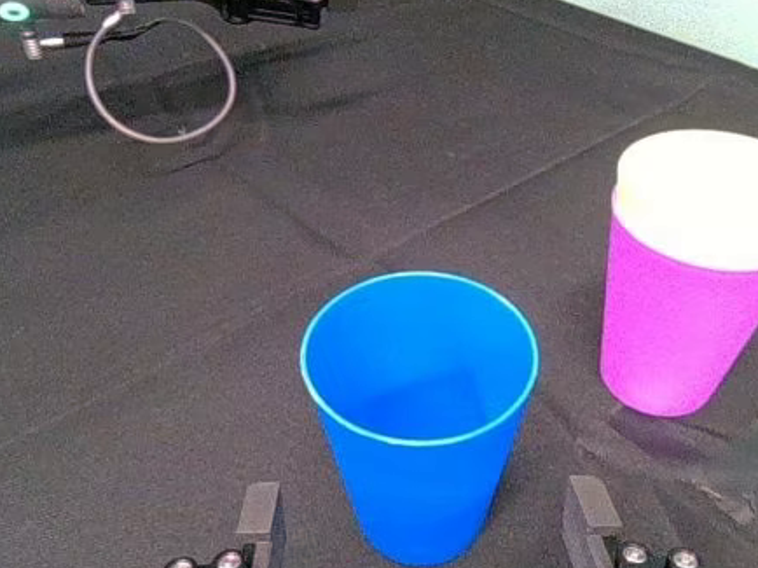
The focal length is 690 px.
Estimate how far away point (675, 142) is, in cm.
23.3
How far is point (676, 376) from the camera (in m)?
0.243
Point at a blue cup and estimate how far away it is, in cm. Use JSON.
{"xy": [418, 362], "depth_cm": 22.9}
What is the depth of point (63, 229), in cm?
37.2
